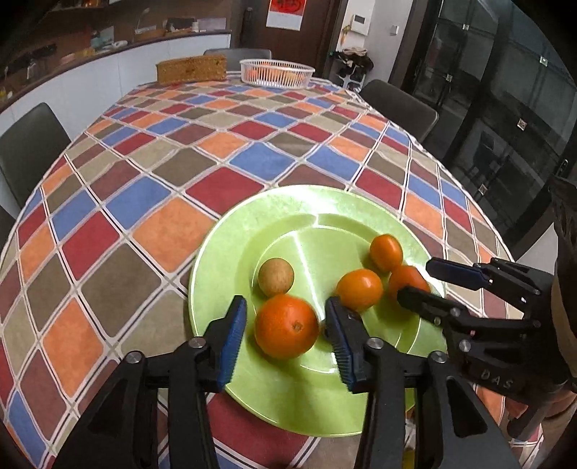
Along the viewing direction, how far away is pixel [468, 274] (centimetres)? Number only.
13.1
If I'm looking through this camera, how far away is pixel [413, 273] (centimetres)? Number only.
15.4
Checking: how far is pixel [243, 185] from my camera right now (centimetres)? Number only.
24.3
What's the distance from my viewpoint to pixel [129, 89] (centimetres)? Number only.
108.9
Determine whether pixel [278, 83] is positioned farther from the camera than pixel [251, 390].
yes
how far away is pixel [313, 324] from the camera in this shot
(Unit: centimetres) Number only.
12.0
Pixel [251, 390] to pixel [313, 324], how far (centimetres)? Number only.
5.4
